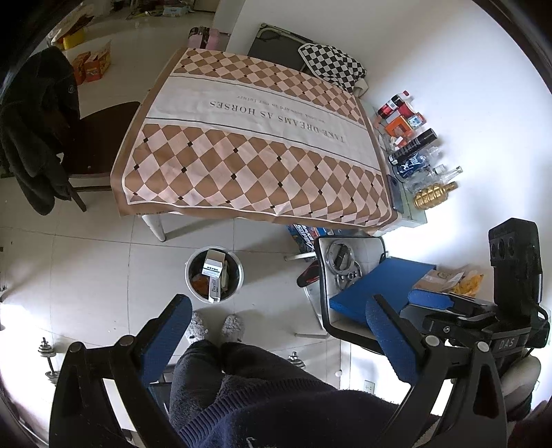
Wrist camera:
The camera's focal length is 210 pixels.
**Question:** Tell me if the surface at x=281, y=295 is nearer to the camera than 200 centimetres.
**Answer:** Yes

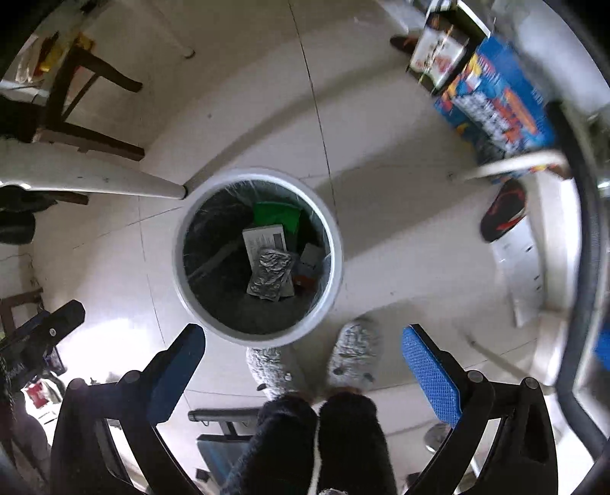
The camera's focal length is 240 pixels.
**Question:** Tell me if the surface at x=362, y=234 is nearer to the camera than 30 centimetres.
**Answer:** No

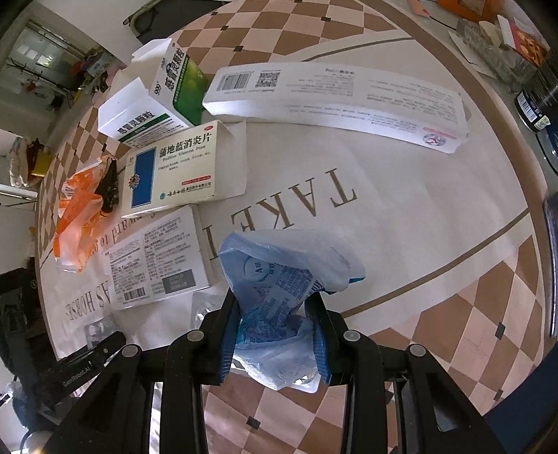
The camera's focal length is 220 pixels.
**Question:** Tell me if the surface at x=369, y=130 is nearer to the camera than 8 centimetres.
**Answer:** No

